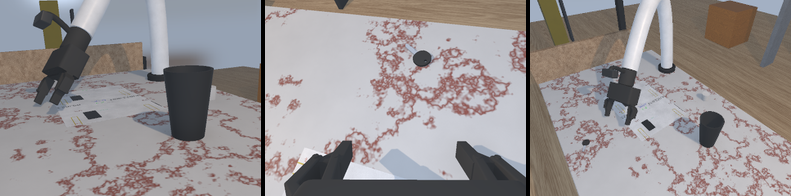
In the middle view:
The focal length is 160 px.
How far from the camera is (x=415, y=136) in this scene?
0.592 feet

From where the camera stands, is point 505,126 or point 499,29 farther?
point 499,29

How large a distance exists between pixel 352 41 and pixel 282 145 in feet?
0.58

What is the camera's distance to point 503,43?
0.21m

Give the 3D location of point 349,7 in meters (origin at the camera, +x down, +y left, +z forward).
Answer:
(-0.919, 0.469, 1.664)

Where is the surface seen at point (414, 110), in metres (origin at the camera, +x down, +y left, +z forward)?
(0.015, -0.023, 0.193)

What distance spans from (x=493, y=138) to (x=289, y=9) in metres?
0.42

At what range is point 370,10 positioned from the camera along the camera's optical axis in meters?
1.58

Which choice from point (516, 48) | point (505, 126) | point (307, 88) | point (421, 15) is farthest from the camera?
point (421, 15)

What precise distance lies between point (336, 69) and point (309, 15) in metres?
0.15

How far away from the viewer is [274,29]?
31.0cm

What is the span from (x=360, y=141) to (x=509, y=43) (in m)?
0.22

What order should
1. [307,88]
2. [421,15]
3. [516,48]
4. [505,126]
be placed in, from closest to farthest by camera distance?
[505,126]
[516,48]
[307,88]
[421,15]

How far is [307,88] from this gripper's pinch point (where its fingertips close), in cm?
16.8

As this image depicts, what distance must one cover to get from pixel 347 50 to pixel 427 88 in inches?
5.53

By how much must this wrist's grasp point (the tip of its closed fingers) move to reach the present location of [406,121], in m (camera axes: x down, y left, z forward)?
(-0.021, -0.004, 0.033)

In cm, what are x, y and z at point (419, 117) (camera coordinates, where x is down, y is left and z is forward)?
(2.3, -2.7, 18.9)

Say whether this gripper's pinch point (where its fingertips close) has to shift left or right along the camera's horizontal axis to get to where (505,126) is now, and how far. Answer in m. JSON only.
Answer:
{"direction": "right", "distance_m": 0.105}

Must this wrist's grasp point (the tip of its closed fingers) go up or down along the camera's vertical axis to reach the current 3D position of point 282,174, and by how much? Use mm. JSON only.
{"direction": "down", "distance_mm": 39}

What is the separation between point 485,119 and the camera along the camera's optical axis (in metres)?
0.17

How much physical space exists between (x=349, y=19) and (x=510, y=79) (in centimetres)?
26.1

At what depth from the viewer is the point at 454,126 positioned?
0.18 meters

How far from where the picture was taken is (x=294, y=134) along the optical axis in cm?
20.8

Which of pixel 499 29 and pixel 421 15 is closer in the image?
pixel 499 29

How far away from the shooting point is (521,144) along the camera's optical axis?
16.0 cm

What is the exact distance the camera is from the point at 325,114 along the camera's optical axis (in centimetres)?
21.3

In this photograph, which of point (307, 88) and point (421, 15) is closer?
point (307, 88)
